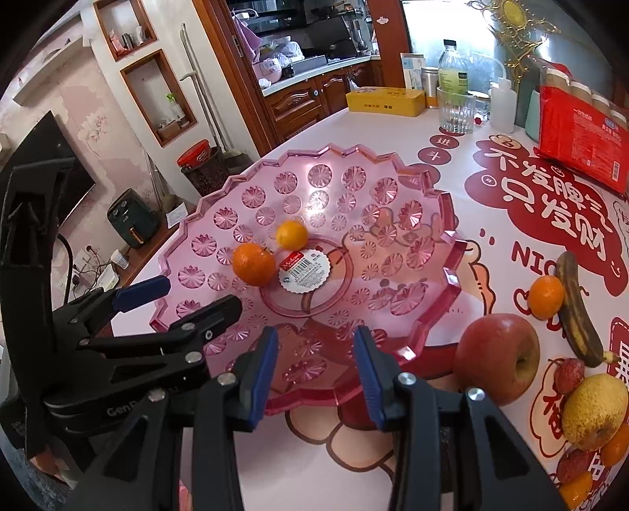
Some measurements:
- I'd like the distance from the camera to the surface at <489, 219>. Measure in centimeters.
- 22.7 centimeters
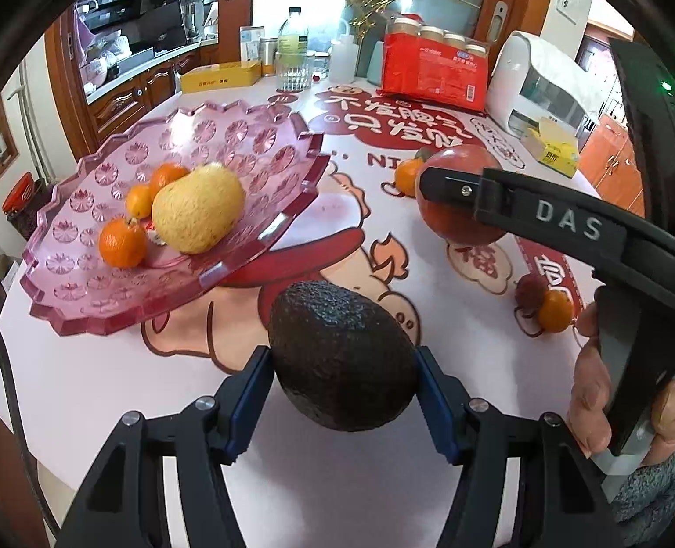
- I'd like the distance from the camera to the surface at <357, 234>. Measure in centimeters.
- 23.4 centimeters
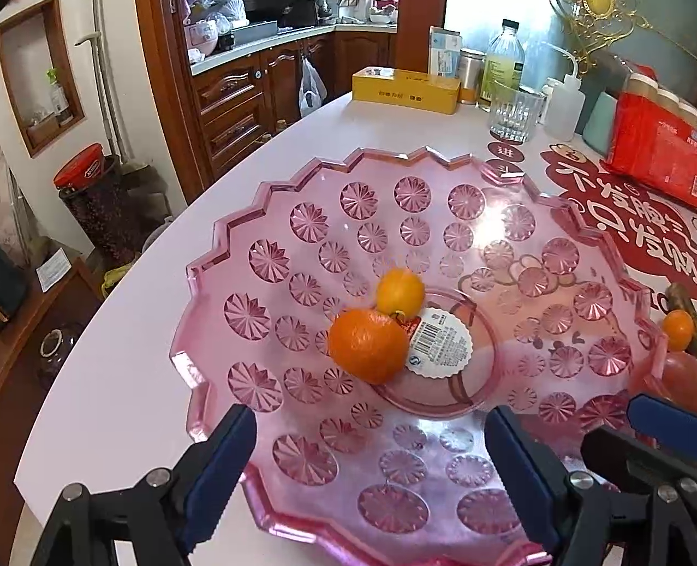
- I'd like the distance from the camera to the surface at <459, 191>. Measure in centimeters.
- 25.0 centimeters
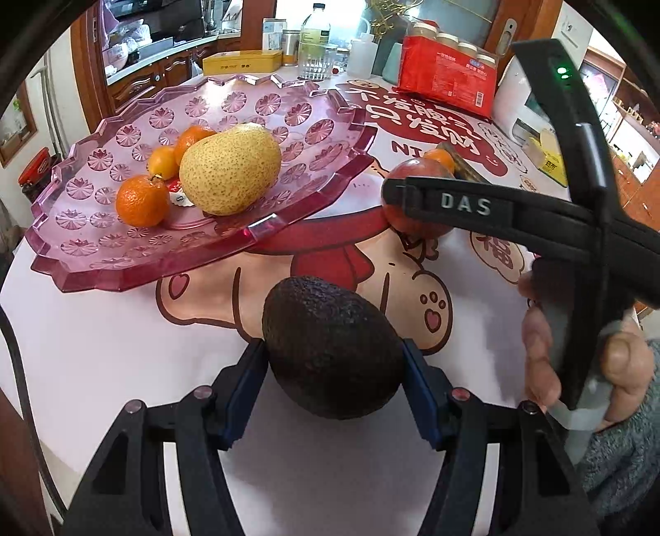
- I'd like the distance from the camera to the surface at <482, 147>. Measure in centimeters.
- 36.5 centimeters
